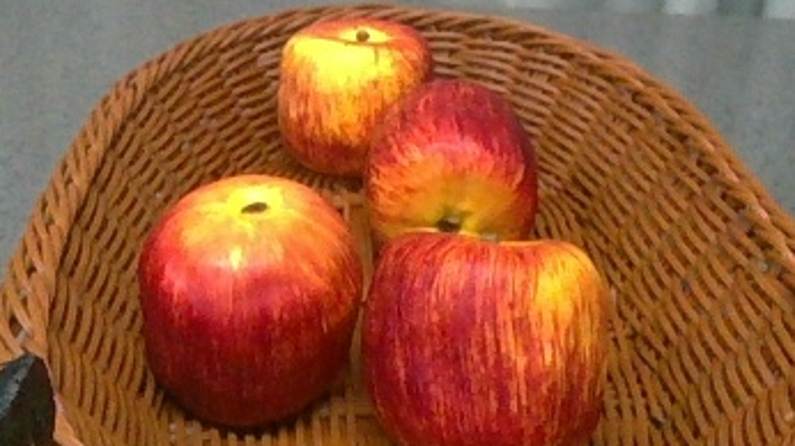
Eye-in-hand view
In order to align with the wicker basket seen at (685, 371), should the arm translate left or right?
The side of the gripper that the wicker basket seen at (685, 371) is on is the right.

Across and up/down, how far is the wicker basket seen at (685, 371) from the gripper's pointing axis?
In the gripper's frame, pointing the fingers straight at the wicker basket seen at (685, 371) calls for a shift of 10.1 centimetres right and 12.9 centimetres down.

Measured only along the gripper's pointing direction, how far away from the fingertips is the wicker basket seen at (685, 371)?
Depth-wise, along the approach, the wicker basket seen at (685, 371) lies in front of the fingers by 14.3 centimetres.

